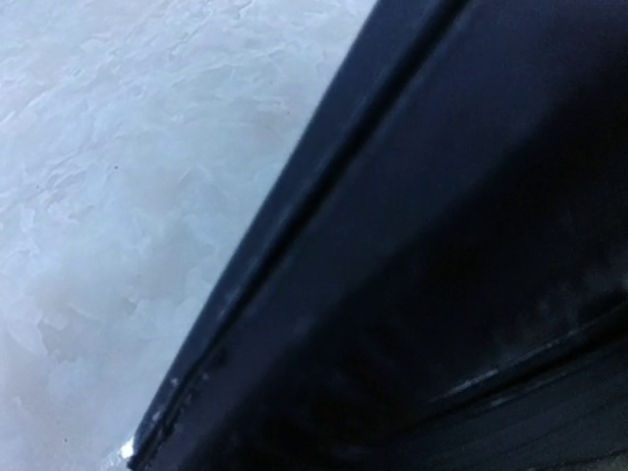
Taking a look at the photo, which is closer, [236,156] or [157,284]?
[157,284]

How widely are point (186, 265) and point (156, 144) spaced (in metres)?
0.07

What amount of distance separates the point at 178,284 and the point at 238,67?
13.6cm

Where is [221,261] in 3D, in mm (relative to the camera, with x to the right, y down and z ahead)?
(-34, 10, 177)

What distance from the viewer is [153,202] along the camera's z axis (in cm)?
19.4

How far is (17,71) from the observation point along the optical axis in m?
0.26

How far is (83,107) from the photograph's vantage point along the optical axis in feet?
0.76

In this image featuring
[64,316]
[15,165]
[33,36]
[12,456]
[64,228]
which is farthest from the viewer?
[33,36]

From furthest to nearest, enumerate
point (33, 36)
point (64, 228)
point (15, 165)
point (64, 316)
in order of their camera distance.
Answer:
point (33, 36)
point (15, 165)
point (64, 228)
point (64, 316)

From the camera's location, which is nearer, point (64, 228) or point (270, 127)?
point (64, 228)

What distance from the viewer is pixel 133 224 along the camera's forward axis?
7.34 inches

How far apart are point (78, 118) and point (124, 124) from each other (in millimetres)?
30

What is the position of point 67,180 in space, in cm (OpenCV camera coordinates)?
(-11.3, -2.4, 20.1)

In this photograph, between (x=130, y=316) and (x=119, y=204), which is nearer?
(x=130, y=316)

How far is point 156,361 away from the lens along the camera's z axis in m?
0.15

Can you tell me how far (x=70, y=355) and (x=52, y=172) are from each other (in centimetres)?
9.6

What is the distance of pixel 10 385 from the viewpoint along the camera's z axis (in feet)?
0.47

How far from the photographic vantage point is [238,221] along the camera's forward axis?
188 mm

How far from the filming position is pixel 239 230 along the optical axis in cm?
18.6

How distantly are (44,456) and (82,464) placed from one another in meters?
0.01

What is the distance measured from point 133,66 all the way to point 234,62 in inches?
2.38

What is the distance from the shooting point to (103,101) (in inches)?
9.22

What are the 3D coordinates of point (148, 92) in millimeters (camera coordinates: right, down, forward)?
(-89, -75, 239)
